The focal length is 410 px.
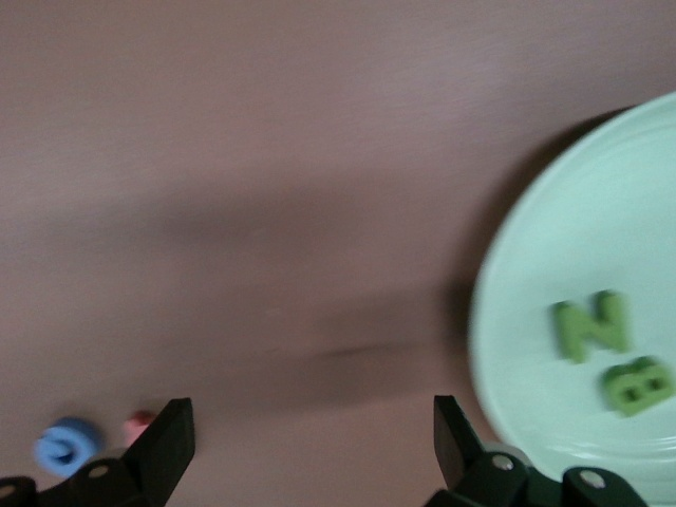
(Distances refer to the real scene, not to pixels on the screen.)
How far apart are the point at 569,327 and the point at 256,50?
196 mm

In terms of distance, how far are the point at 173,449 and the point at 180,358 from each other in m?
0.091

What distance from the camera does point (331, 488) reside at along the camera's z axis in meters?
0.234

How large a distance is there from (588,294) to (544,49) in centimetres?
11.6

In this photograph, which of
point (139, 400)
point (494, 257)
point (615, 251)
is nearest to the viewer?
point (494, 257)

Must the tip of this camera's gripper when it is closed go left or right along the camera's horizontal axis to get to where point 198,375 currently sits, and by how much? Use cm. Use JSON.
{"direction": "left", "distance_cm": 6.5}

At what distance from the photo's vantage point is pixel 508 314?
0.653ft

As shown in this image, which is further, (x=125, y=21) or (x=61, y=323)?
(x=61, y=323)

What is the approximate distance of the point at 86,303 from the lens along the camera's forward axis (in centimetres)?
21.0

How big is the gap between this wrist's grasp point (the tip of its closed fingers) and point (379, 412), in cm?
7.0

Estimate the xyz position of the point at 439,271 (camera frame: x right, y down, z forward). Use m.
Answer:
(0.049, 0.008, 0.200)

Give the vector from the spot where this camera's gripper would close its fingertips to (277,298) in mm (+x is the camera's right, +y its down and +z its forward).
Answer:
(-21, -38, 43)

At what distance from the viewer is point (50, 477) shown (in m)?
0.237

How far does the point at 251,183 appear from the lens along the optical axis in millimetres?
193

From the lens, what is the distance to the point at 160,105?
185 mm

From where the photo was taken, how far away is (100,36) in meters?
0.179

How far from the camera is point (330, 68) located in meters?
0.180

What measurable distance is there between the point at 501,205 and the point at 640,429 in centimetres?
14.3

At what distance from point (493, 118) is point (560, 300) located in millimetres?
93

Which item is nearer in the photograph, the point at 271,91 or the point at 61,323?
the point at 271,91

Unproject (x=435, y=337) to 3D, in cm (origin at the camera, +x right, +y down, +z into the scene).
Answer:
(4.9, 4.2, 20.9)

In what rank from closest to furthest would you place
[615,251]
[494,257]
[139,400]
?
1. [494,257]
2. [615,251]
3. [139,400]

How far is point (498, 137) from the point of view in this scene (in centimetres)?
18.5

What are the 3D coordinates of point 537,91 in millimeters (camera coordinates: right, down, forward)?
(87, -73, 180)

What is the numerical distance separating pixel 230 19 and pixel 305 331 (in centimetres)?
14.9

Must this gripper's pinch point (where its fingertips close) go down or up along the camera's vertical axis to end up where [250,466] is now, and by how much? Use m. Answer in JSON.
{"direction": "down", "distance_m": 0.061}

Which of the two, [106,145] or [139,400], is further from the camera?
[139,400]
